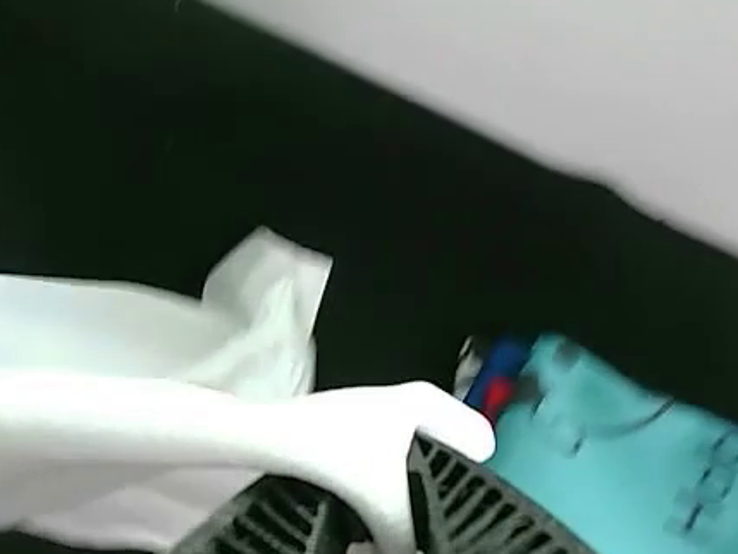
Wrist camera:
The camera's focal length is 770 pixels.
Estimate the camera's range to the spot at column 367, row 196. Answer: Relative to the camera, the spot at column 367, row 196 sits at a depth of 0.437 metres.
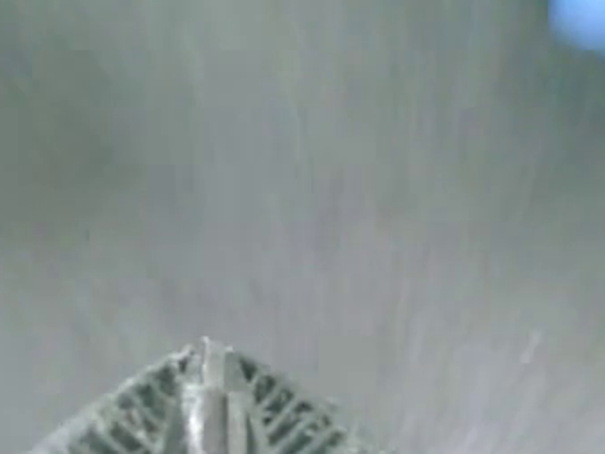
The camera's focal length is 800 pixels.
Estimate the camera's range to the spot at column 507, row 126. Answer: Relative to the camera, the spot at column 507, row 126 sits at a depth of 0.193 metres.
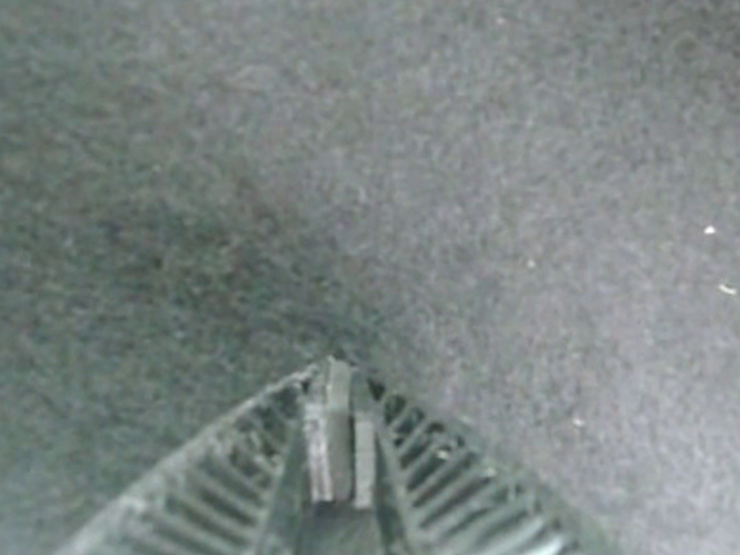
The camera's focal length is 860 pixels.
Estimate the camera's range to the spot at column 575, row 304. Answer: Relative to the camera, the spot at column 575, row 304 sits at a depth of 0.174 metres.
